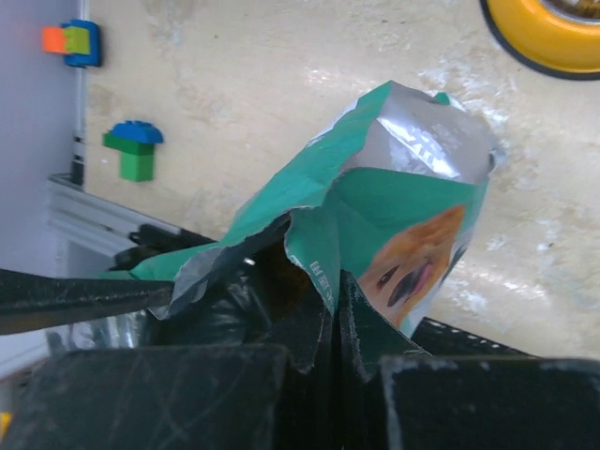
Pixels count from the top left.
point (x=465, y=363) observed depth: 0.03 m
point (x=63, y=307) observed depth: 0.12 m
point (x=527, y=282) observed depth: 0.42 m
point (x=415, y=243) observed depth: 0.17 m
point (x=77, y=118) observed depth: 0.68 m
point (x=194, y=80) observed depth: 0.55 m
